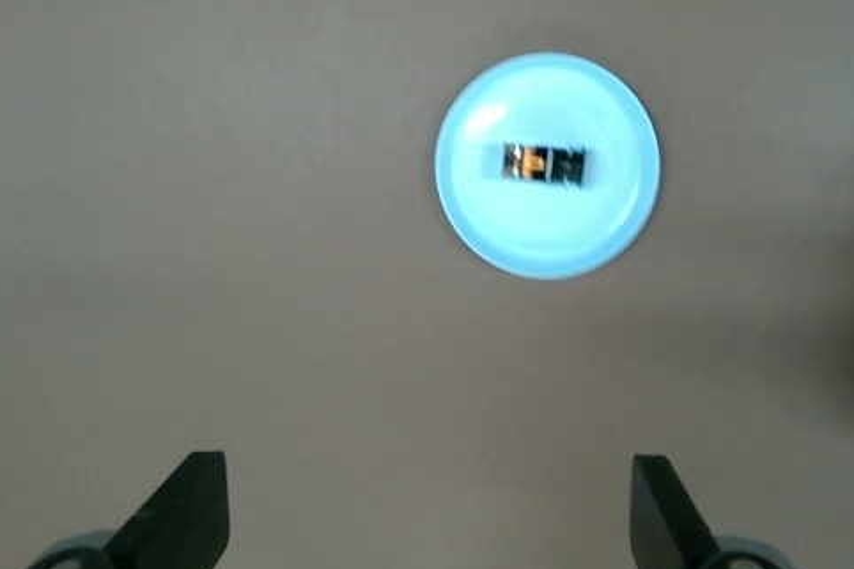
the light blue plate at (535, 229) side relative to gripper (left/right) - right
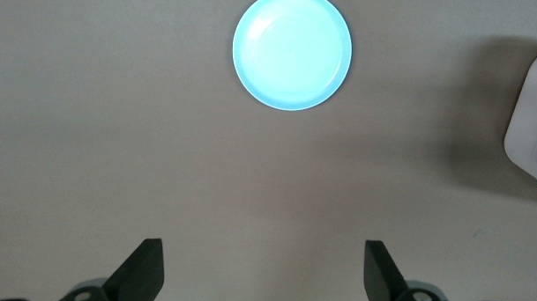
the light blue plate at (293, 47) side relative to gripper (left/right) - right
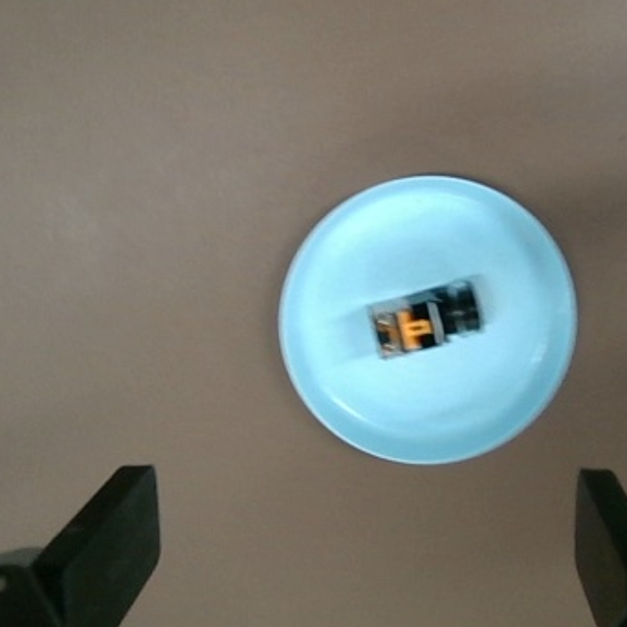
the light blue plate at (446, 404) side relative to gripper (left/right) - right
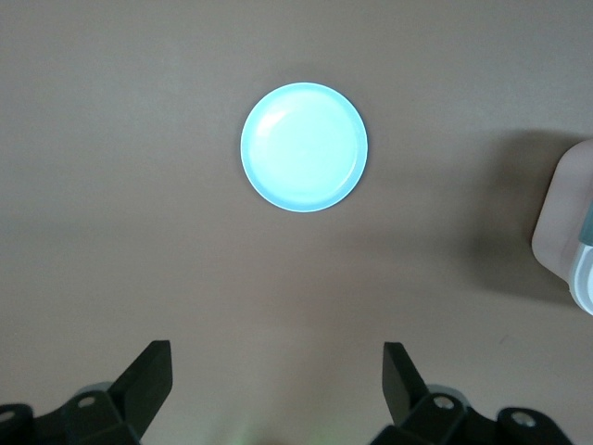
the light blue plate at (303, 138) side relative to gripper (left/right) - right
